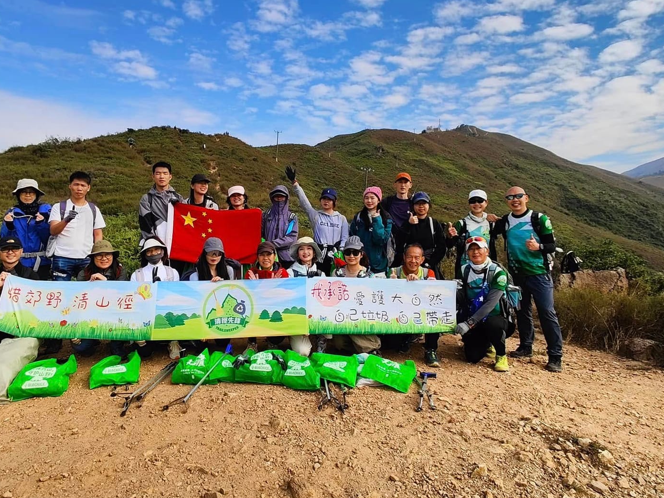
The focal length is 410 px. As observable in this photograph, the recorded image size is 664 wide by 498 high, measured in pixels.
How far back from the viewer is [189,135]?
43.4m

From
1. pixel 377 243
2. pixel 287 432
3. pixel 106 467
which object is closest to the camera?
pixel 106 467

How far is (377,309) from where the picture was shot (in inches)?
215

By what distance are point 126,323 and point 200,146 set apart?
39.8m

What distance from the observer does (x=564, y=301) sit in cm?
782

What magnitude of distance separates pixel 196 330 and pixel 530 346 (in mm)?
4589

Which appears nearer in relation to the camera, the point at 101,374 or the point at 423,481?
the point at 423,481

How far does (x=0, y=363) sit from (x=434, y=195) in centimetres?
4939

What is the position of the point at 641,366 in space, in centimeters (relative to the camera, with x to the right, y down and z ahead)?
(415, 157, 617)

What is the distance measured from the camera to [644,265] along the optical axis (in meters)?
22.5

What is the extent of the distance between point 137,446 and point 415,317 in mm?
3552

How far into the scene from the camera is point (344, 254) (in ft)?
19.2

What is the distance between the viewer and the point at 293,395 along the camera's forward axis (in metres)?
4.45

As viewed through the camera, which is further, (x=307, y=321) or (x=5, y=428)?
(x=307, y=321)

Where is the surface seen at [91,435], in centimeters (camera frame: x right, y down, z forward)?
(-221, 170, 362)

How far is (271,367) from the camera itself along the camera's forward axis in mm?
4636

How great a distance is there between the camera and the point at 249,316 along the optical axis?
5.17 metres

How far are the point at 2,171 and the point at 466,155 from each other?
245 ft

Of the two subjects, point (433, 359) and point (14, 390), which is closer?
point (14, 390)

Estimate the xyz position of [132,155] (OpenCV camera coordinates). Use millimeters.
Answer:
(-17342, -8101, 33420)

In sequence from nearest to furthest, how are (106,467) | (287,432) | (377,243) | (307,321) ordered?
(106,467)
(287,432)
(307,321)
(377,243)

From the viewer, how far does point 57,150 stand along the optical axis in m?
30.4

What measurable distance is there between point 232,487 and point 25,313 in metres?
3.66
